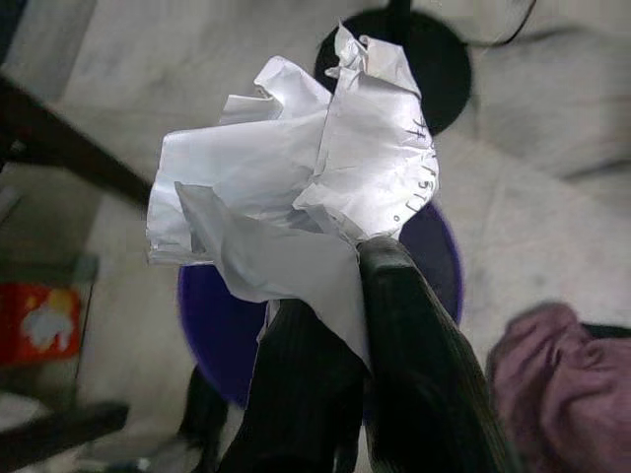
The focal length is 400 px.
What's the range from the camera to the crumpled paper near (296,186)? 11.4 cm.
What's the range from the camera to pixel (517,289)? 61.8 cm.
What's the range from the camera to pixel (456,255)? 37.6 cm.
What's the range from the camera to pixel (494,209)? 65.1 cm.
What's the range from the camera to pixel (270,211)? 11.4 cm.
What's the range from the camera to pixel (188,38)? 82.0 cm.
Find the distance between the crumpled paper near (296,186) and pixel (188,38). 84.2 cm.
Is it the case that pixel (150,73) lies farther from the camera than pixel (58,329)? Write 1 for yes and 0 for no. 1
